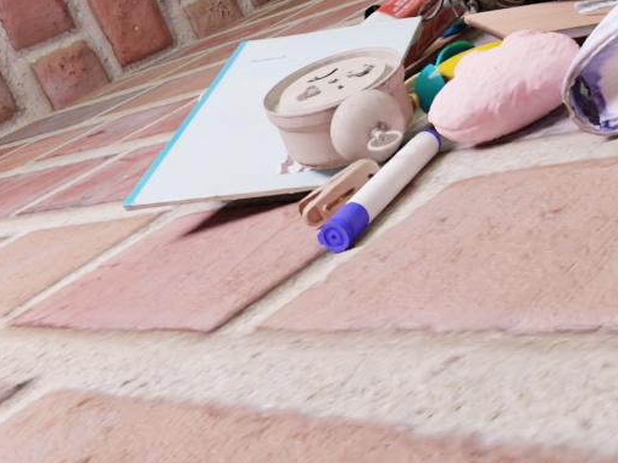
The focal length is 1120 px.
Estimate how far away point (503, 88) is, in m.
0.721
